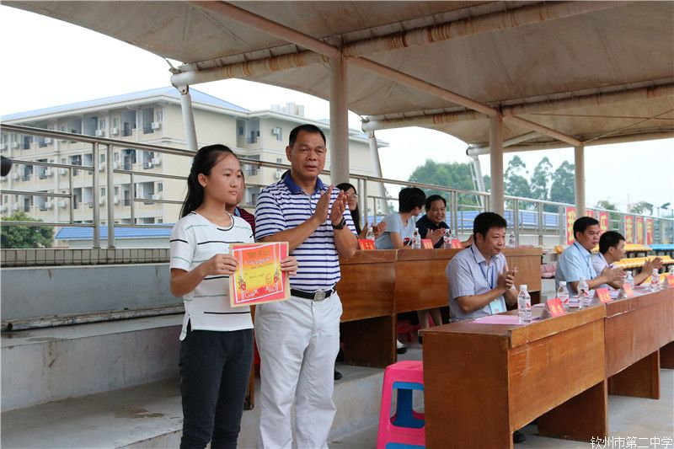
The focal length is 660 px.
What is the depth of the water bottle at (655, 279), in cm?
510.9
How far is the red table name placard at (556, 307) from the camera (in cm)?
315.0
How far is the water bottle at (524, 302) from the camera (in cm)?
302.3
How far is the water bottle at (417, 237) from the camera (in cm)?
488.7
